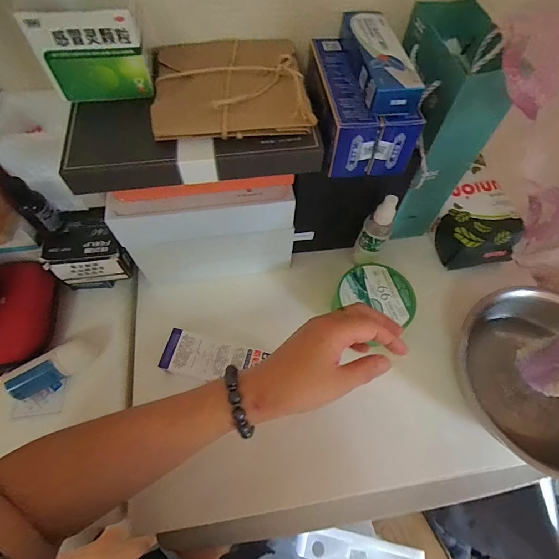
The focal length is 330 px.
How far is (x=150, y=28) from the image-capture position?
0.333 m

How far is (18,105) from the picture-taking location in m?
0.355

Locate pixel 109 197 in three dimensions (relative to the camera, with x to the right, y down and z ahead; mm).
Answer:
(-174, -84, 343)

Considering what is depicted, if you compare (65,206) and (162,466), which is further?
(65,206)

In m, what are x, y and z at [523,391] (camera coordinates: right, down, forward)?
(0.280, 0.129, 0.384)

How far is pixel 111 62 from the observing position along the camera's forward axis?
292mm

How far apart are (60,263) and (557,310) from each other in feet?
1.998

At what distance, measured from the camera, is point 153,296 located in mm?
460

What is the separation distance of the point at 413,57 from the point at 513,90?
0.153m

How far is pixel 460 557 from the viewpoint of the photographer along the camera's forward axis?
84.8 centimetres

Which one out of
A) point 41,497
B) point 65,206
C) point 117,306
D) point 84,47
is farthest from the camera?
point 117,306

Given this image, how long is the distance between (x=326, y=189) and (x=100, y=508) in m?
0.378

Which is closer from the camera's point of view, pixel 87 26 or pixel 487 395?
pixel 87 26

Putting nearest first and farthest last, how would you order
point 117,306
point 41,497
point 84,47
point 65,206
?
1. point 41,497
2. point 84,47
3. point 65,206
4. point 117,306

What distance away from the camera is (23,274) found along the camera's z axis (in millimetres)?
372

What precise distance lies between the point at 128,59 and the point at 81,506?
1.225 ft

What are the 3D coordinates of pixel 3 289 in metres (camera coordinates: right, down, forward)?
(-0.314, 0.011, 0.381)

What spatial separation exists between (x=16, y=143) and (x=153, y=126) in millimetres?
164

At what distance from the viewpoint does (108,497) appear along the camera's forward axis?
27.3 centimetres

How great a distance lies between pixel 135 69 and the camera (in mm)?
298

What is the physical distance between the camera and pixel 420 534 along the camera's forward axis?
0.871m

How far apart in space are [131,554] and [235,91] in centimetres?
51.6

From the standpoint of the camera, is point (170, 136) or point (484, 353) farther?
point (484, 353)
